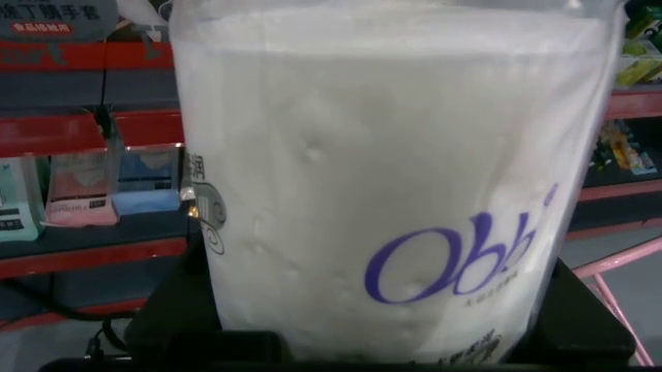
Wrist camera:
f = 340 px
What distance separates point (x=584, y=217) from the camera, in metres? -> around 1.281 m
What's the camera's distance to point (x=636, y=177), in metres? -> around 0.937 m
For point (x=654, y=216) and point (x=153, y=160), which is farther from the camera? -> point (x=654, y=216)
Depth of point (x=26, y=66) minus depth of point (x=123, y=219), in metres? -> around -0.367 m
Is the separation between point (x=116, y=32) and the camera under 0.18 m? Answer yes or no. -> no
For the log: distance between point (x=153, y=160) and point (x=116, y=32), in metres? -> around 0.444 m
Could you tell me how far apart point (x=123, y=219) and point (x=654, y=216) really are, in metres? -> around 1.808 m
